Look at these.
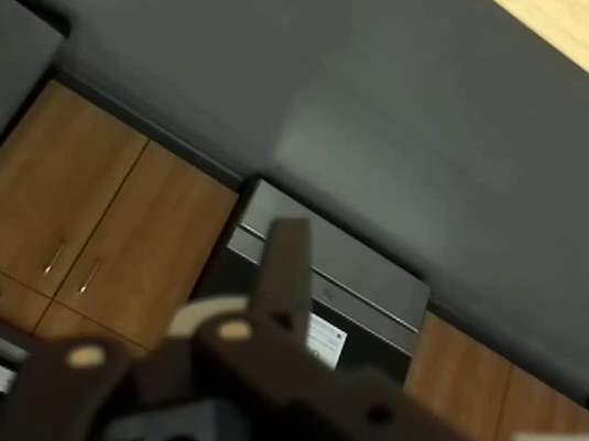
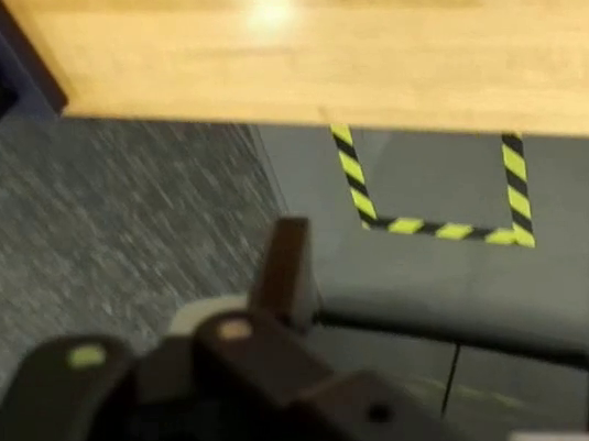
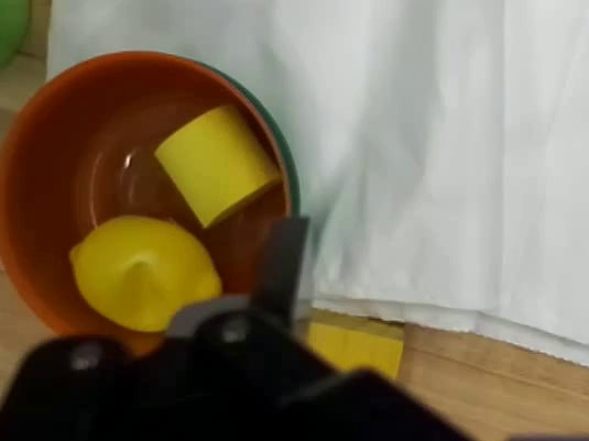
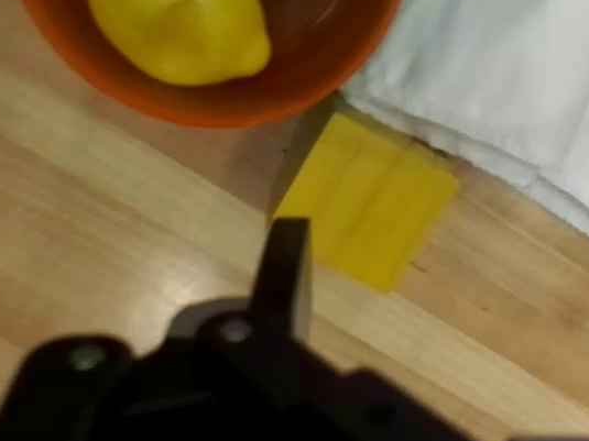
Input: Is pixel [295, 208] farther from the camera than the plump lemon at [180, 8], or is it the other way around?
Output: Pixel [295, 208].
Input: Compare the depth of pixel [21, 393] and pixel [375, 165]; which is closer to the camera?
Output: Pixel [21, 393].
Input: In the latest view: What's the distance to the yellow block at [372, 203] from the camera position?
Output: 0.27 metres.
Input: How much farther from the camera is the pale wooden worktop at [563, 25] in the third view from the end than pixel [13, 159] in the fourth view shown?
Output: 0.11 metres.
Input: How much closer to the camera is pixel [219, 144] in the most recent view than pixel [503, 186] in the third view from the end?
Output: 1.58 metres.
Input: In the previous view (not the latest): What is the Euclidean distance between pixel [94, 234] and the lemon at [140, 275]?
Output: 0.03 metres.
